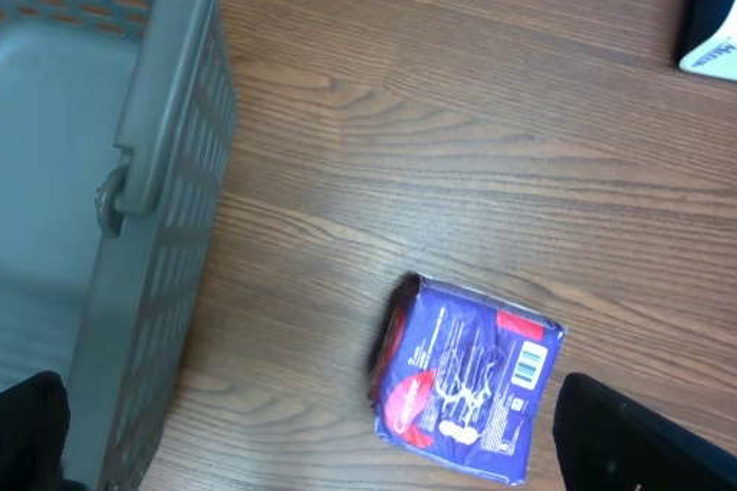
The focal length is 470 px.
For alignment with the purple packet, what lateral step should the arm take, in inches? Roughly is fine. Return JSON. Use signs: + is left. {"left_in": -5}
How much distance separates the camera from the basket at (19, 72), in inches? Roughly is fine. Return JSON. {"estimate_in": 16}
how much do we shift the wrist sideways to center the fingers on the barcode
I need it in inches. Roughly is fine. Return JSON. Use signs: + is left. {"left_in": -7}
